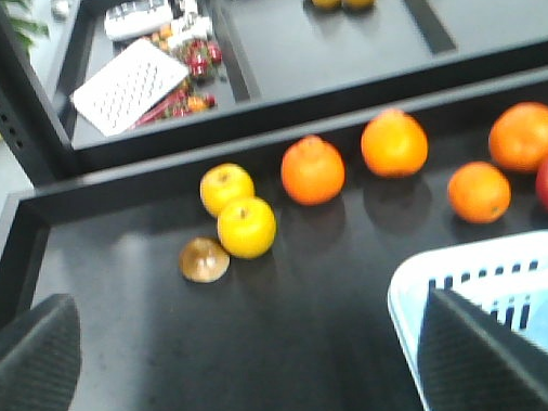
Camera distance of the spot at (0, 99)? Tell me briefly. I'd say 0.735 m.
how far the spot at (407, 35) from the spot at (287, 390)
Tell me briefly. Around 0.800 m, point to point.
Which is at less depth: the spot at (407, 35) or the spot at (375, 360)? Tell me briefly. Should be the spot at (375, 360).
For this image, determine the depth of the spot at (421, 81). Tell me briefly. 0.915 m or so.
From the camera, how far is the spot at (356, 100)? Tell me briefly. I'd estimate 0.918 m.
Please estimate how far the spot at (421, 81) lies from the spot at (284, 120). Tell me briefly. roughly 0.240 m
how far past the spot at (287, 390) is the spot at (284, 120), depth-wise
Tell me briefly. My estimate is 0.324 m.
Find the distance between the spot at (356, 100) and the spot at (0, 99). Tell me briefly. Approximately 0.554 m.
